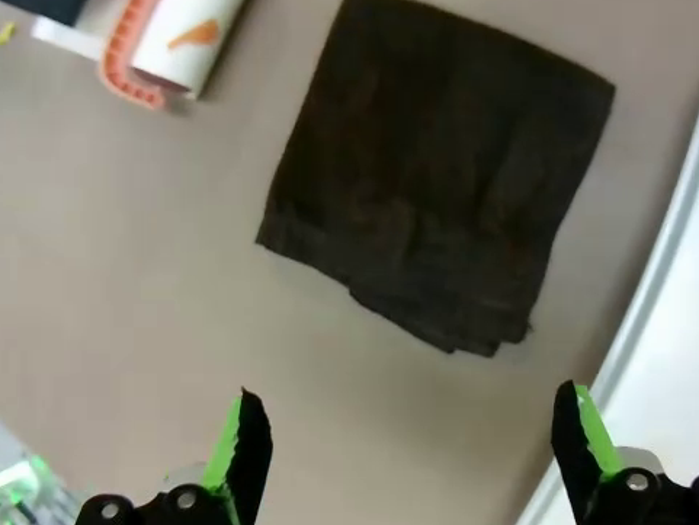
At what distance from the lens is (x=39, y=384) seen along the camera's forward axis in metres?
0.38

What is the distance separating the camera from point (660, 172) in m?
0.24

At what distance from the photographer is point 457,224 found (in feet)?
0.86

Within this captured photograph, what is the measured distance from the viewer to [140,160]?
0.34 m

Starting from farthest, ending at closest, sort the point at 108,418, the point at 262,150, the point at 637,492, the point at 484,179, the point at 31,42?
the point at 31,42 → the point at 108,418 → the point at 262,150 → the point at 484,179 → the point at 637,492

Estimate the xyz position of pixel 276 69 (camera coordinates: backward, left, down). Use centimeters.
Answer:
(-31.0, 4.6, -11.8)

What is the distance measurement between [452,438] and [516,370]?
0.05 m

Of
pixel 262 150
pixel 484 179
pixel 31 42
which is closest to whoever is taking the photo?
pixel 484 179

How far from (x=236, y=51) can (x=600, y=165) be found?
9.11 inches

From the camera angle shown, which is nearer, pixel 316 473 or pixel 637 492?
pixel 637 492

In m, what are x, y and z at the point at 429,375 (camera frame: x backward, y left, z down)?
(-0.282, -0.043, 0.062)

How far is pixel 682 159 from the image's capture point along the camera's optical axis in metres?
0.24

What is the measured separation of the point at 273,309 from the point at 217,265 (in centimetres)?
4.7

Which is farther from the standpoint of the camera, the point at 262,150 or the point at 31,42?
the point at 31,42

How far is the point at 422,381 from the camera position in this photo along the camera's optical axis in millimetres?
283

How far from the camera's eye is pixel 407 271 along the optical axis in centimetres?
26.8

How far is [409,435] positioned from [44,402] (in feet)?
0.99

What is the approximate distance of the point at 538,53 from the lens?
251 mm

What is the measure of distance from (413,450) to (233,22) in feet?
0.94

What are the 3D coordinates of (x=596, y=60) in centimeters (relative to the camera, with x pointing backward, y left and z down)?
(-25.1, -13.2, -10.9)

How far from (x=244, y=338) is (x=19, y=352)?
23.2cm

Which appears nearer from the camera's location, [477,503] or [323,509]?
[477,503]

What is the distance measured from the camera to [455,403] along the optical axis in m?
0.28
